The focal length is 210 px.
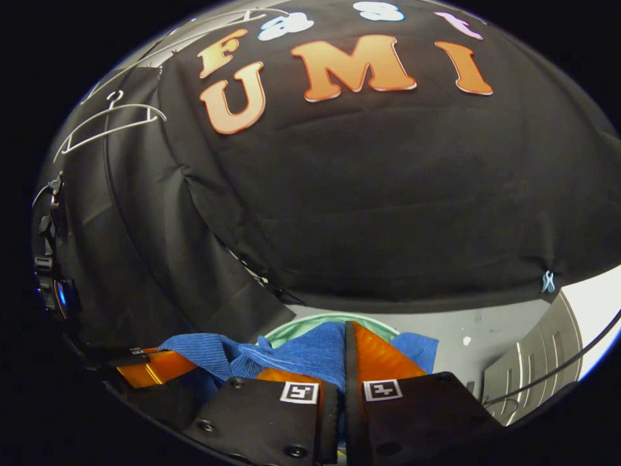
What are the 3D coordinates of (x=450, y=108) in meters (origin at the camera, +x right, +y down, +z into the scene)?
(0.449, -0.487, 0.451)

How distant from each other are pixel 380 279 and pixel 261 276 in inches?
24.58

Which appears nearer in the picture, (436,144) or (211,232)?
(436,144)

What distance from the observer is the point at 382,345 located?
0.101 metres

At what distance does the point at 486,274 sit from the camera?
2.372 ft

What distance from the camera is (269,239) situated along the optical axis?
3.164 feet

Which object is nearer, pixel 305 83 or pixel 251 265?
pixel 305 83

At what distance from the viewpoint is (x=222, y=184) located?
87.1 cm

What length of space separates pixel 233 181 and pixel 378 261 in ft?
2.479

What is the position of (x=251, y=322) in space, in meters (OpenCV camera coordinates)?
(-0.344, 0.559, 1.026)

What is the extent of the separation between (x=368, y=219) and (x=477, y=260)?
1.877 ft

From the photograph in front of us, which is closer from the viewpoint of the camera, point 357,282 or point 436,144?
point 436,144

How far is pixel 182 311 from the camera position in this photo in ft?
2.824

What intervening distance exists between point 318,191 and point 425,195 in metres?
0.398

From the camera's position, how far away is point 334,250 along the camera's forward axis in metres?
0.890

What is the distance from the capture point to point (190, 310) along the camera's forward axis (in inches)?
34.82

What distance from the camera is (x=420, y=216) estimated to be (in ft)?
2.287

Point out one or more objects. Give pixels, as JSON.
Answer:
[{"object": "white hanger", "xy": [109, 123]}]
